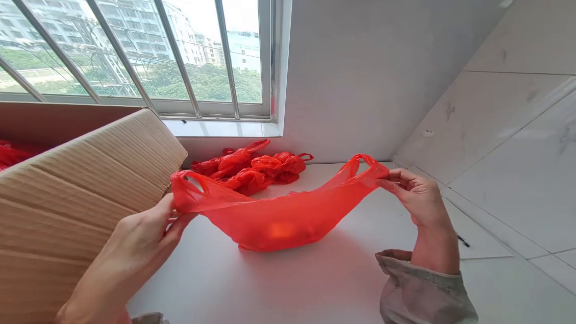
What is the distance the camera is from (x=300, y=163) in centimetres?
50.1

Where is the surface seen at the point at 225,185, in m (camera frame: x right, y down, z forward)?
(-0.158, 0.079, 0.429)

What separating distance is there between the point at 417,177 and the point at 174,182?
325 millimetres

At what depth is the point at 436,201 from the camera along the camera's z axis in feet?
0.68

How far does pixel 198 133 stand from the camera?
66.2cm

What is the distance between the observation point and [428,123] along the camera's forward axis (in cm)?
52.2

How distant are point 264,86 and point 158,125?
39.2cm

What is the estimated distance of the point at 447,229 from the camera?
0.19 metres

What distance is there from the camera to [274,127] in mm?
611

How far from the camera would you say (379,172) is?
0.751 feet

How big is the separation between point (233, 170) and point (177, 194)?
298mm

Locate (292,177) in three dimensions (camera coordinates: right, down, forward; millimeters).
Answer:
(16, 68, 532)

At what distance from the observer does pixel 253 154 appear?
0.53 metres

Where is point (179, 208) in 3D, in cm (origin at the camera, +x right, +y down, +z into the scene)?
(-13.2, 7.6, 20.9)

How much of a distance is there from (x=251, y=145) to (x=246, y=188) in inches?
7.01

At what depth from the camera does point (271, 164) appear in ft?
1.55
